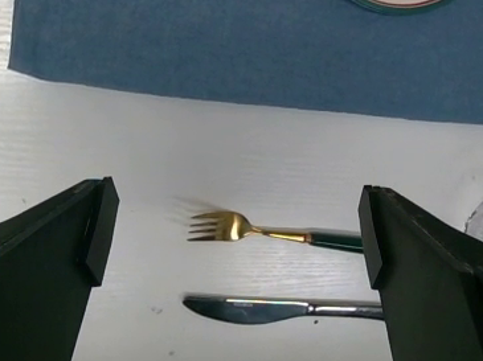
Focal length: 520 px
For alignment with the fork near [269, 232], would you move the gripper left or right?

Right.

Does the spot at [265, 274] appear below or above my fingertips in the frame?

Below.

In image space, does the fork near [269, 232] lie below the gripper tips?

Yes.

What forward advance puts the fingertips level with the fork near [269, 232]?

0.127 m.

